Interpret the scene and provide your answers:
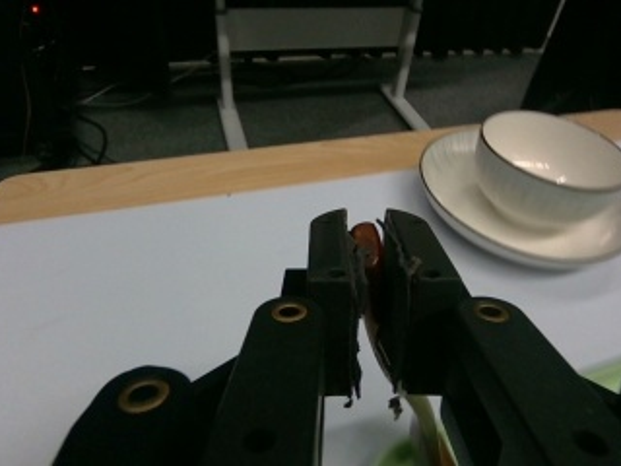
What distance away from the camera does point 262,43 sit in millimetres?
1627

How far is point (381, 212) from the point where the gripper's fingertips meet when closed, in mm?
252

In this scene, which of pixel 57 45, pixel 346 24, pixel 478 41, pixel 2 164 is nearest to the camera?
pixel 2 164

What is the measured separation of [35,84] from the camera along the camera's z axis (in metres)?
1.14

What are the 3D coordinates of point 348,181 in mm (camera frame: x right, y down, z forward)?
(35, -48, 389)

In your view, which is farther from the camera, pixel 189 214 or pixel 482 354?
pixel 189 214

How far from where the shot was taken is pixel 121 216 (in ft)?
1.10

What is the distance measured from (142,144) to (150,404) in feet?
5.34

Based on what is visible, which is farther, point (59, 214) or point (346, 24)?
point (346, 24)

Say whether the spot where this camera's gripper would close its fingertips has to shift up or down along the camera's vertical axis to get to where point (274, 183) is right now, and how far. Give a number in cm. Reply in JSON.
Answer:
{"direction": "up", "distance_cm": 5.5}

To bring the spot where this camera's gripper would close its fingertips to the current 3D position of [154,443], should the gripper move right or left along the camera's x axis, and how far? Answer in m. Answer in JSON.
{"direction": "left", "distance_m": 0.033}

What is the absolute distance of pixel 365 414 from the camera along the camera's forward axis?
232 millimetres

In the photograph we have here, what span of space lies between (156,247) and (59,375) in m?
0.10

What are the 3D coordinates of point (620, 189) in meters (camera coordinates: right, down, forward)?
(0.214, -0.030, 0.281)

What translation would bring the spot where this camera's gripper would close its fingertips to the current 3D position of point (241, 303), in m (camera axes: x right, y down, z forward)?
(-0.060, 0.041, 0.169)

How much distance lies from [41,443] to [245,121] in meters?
1.58

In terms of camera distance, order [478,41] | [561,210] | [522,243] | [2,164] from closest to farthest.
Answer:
[561,210] < [522,243] < [2,164] < [478,41]

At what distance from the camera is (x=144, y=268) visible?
0.977 ft

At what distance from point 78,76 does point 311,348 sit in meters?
2.09

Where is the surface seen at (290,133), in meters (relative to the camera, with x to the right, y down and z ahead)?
(-0.079, -0.391, 1.648)

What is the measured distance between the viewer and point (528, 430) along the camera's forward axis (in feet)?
0.16

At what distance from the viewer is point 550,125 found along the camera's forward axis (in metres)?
0.35

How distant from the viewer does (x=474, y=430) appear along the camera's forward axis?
0.07 metres

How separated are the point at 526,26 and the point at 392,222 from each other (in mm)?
2750

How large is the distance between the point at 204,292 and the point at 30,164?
4.422ft

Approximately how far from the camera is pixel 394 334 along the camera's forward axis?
8.7 centimetres
